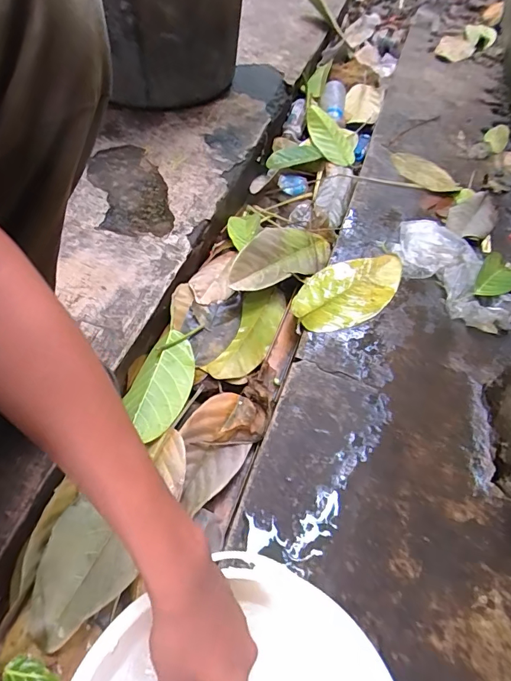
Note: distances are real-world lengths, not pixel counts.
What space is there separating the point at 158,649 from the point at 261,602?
100mm

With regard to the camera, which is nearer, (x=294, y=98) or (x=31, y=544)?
(x=31, y=544)

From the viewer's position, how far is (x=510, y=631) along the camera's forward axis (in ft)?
1.346

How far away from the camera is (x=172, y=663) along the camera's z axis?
11.43 inches

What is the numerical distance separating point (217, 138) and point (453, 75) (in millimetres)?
661

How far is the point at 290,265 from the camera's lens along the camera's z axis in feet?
2.321

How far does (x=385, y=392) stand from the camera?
562 mm

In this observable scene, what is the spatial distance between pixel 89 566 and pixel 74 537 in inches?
1.34

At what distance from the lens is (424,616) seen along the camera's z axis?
41.5 centimetres

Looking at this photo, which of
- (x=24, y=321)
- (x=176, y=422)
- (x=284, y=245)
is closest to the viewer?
(x=24, y=321)

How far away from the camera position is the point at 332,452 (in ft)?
1.668

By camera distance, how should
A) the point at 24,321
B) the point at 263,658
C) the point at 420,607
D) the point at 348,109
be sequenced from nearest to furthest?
1. the point at 24,321
2. the point at 263,658
3. the point at 420,607
4. the point at 348,109

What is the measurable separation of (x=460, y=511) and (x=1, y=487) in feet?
1.655

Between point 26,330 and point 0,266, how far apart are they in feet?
0.123

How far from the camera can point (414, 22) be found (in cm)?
127.1

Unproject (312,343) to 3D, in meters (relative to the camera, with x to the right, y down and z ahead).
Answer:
(0.080, 0.003, 0.601)

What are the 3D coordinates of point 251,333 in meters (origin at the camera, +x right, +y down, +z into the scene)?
(-0.006, -0.011, 0.648)

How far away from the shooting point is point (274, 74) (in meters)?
0.998

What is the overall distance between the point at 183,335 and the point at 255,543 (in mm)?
303

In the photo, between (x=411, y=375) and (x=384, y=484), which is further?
(x=411, y=375)

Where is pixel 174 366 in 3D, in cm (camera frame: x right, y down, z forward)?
(-11.4, 3.6, 59.5)

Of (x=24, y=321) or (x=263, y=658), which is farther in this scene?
(x=263, y=658)

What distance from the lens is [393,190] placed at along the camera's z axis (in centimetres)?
81.0
